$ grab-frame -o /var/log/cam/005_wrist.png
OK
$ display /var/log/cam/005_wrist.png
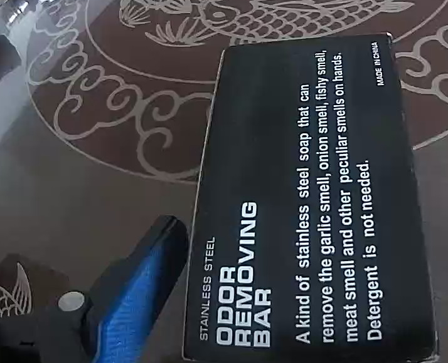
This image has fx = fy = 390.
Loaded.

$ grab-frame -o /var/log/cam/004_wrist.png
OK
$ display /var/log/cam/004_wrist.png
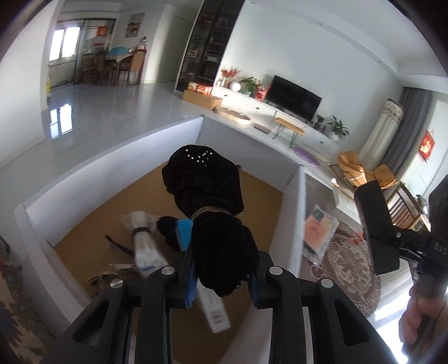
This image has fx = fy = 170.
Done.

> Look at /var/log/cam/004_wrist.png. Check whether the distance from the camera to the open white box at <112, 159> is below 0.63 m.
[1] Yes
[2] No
[1]
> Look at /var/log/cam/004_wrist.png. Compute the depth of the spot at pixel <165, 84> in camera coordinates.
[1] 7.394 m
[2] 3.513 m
[2]
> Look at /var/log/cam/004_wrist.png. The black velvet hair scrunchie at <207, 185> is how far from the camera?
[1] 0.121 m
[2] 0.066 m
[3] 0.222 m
[1]
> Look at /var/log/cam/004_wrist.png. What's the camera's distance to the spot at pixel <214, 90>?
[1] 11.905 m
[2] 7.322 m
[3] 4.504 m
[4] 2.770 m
[4]
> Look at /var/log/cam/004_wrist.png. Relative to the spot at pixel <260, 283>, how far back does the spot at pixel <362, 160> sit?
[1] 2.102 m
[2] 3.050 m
[1]
